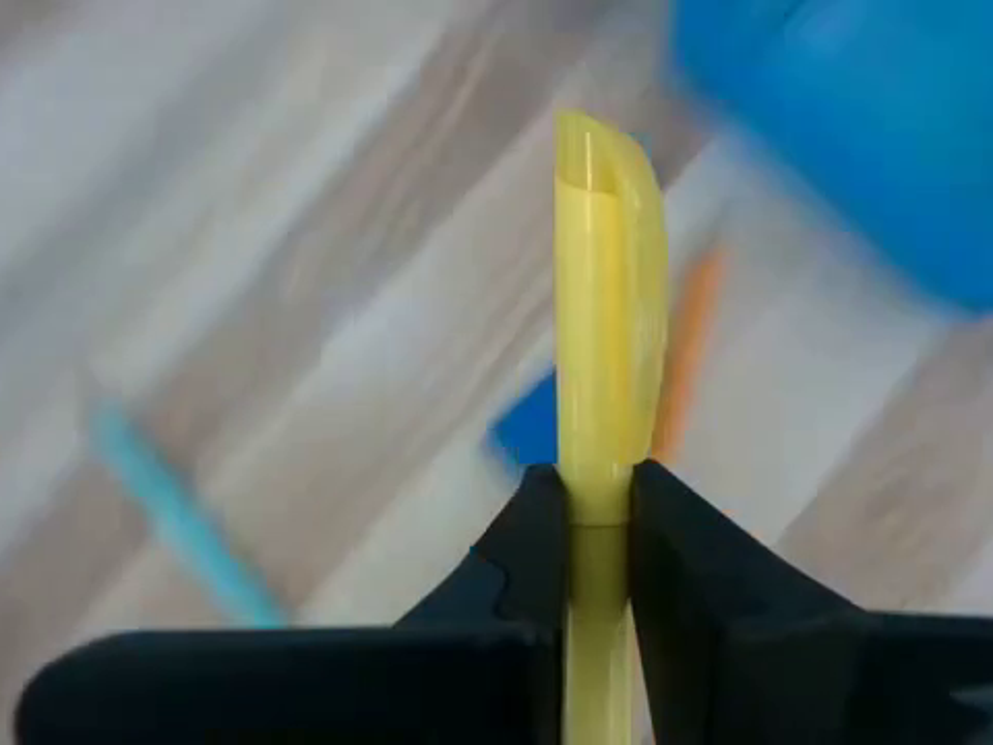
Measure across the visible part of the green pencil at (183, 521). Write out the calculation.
Real span ≈ 1.4 cm
Edge pixels: (162, 539), (202, 507)
Span in the image = √((202 − 162)² + (539 − 507)²) = 51 px
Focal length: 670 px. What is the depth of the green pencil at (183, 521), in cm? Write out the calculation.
Distance from the camera = focal length × real span ÷ span in the image = 670 × 1.4 ÷ 51 = 18.4 cm
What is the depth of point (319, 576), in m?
0.18
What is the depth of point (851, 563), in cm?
18.7
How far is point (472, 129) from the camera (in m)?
0.20
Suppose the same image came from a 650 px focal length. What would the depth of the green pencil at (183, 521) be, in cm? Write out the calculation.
Distance from the camera = focal length × real span ÷ span in the image = 650 × 1.4 ÷ 51 = 17.8 cm
